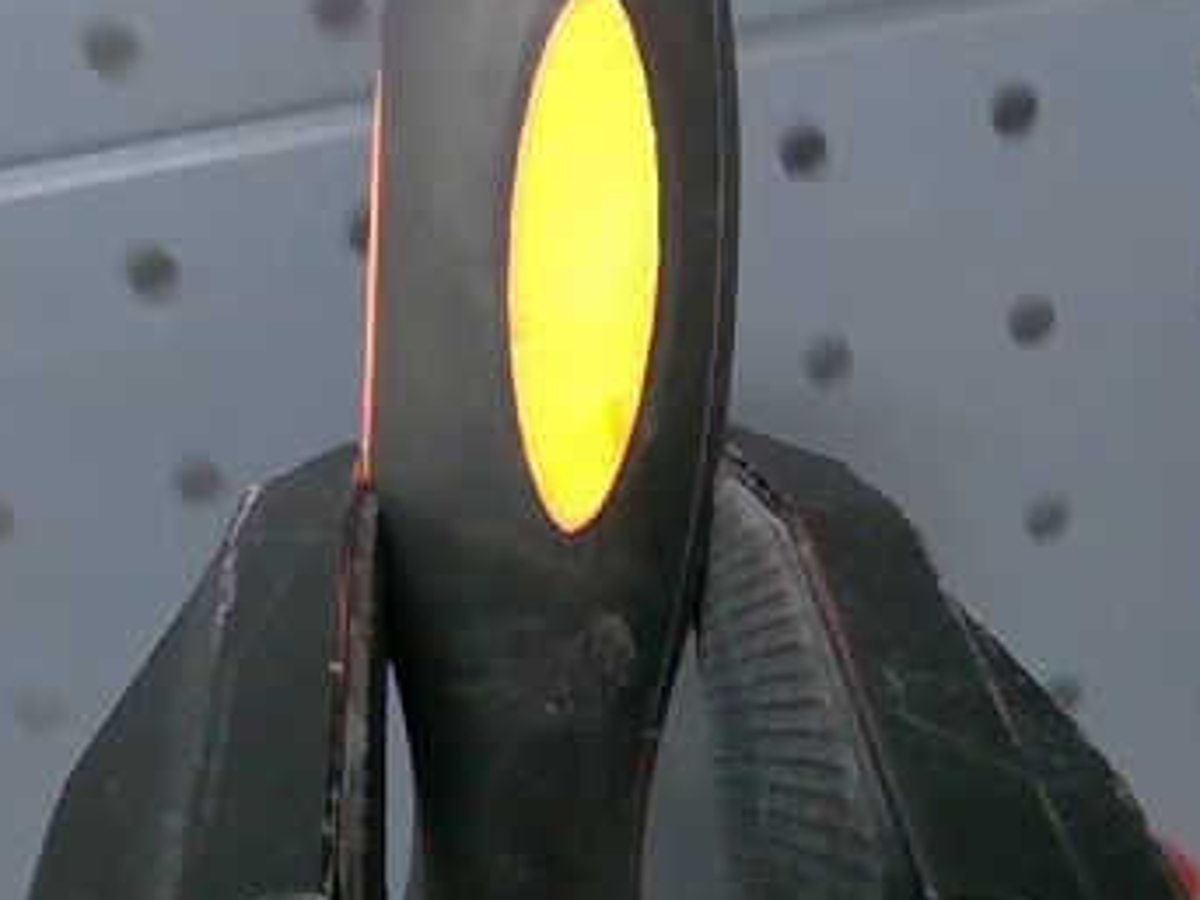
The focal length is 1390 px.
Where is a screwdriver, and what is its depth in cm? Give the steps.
Pixel: (547, 421)
Opposite edges: (370, 480), (709, 493)
Apparent size = sqrt((709 - 370)^2 + (493 - 480)^2) = 339 px
True size ≈ 2.1 cm
Distance = focal length * true size / apparent size = 1390 * 2.1 / 339 = 8.6 cm
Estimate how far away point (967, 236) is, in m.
0.172
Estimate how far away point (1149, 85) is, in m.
0.169
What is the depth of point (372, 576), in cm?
8.1
